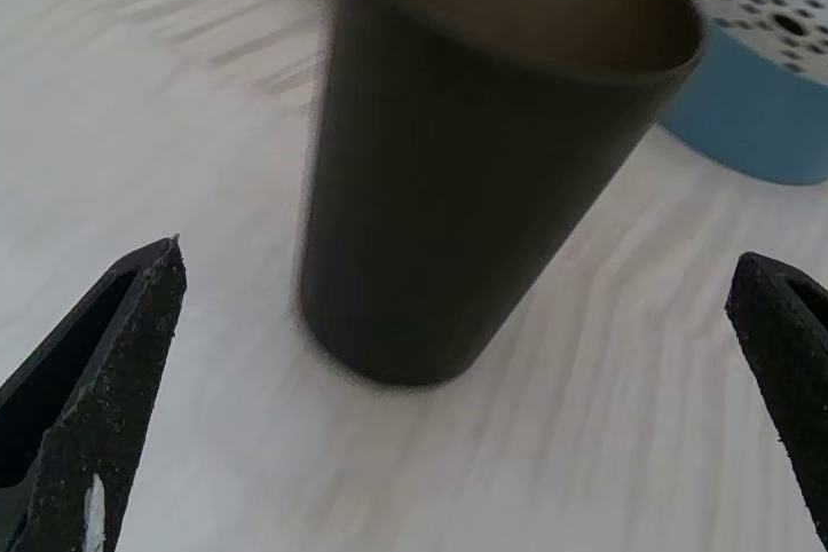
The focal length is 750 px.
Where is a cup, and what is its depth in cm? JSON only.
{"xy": [475, 120], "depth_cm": 15.0}
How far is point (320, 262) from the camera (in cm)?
20.3
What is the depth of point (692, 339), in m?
0.268
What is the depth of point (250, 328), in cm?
22.3
